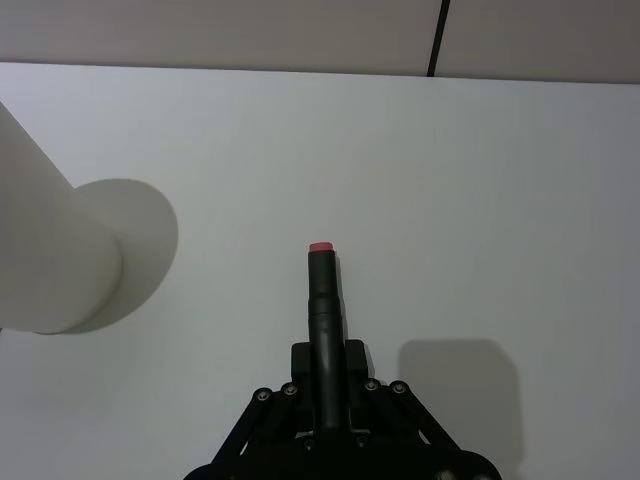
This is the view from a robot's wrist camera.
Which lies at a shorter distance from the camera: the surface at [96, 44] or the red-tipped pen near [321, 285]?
the red-tipped pen near [321, 285]

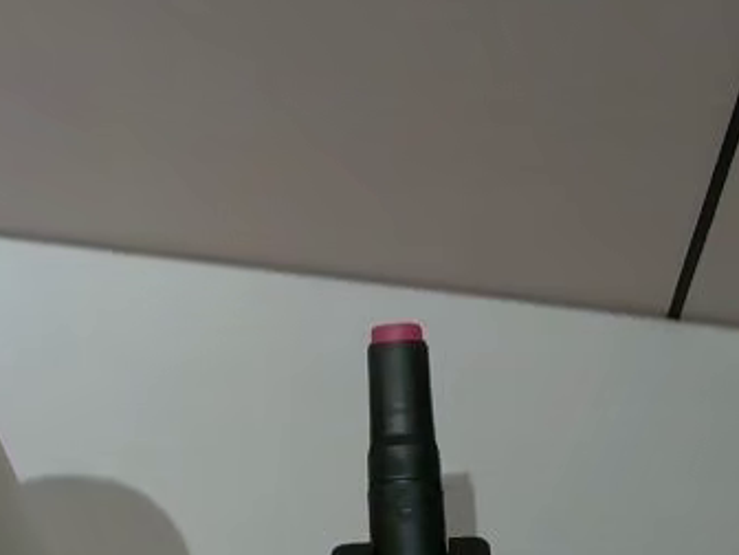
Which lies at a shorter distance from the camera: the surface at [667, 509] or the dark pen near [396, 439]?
the dark pen near [396, 439]

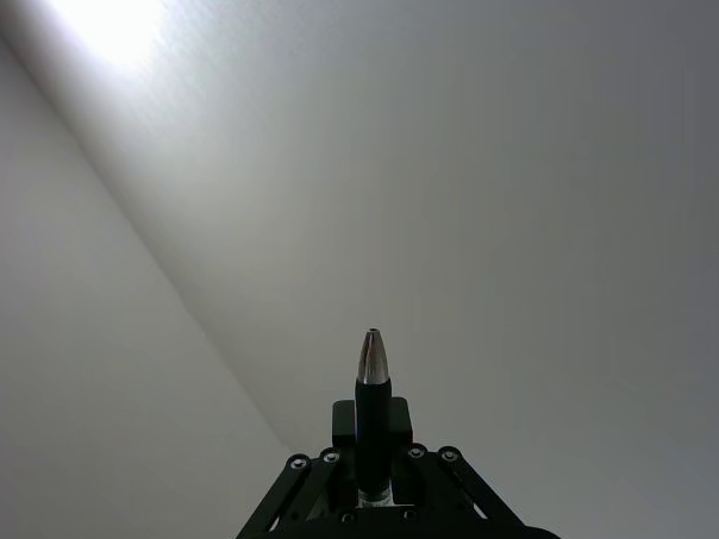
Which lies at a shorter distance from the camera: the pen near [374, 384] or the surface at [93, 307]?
the pen near [374, 384]

